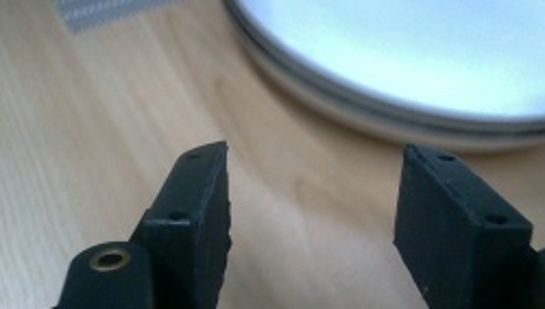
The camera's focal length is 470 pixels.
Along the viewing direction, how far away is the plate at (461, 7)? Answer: ~224 millimeters
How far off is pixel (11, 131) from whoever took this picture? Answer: ~178 millimeters
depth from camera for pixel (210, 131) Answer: ~183 millimeters
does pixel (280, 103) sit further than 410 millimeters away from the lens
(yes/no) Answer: No
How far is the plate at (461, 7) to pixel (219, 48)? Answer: ~116 millimeters
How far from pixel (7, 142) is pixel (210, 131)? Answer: ~76 millimeters
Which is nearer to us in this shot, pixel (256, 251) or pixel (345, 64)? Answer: Pixel (256, 251)
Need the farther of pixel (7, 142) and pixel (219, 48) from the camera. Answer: Pixel (219, 48)
